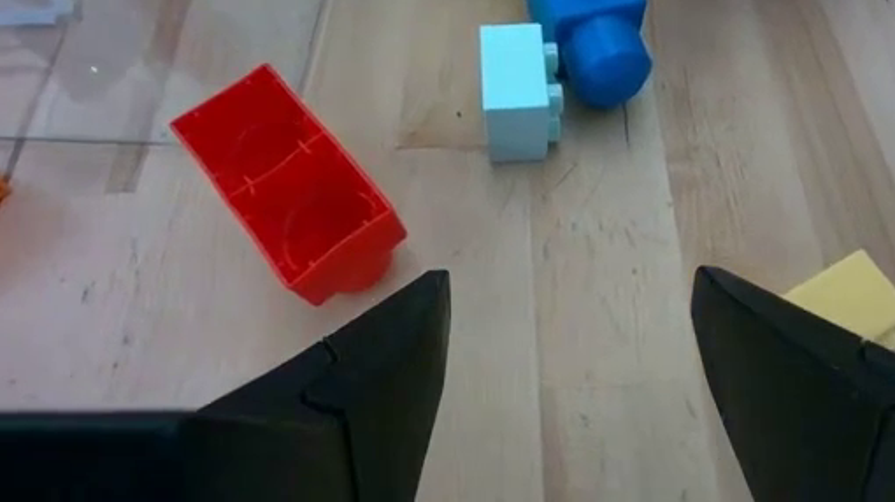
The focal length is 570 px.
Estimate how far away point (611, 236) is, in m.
0.179
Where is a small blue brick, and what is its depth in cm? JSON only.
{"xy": [587, 4], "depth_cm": 18.1}
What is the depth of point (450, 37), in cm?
21.4
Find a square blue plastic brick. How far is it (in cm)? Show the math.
Location: (522, 92)
Endpoints: (522, 25), (522, 160)
Span in pixels = 160 − 25 = 135 px
Real span ≈ 4.2 cm
Depth = focal length × real span ÷ span in pixels = 570 × 4.2 ÷ 135 = 17.7 cm
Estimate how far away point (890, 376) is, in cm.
6.4
